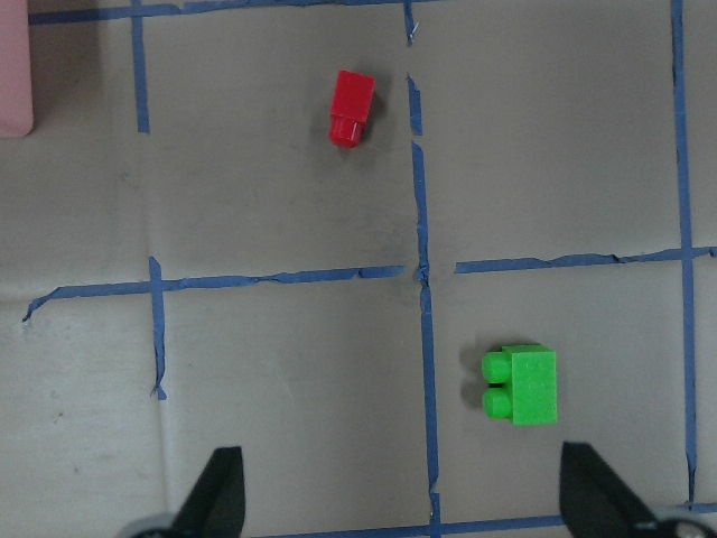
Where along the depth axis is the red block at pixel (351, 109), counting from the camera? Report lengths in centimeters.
I'd say 42.5 centimeters.
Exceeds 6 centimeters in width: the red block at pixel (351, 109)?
No
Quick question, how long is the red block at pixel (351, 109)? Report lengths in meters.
Estimated 0.061 meters.
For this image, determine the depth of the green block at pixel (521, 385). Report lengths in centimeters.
Depth: 43.9 centimeters.
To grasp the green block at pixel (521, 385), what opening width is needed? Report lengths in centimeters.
Roughly 5.9 centimeters.
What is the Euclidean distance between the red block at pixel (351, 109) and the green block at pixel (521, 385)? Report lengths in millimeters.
It's about 270 millimeters.
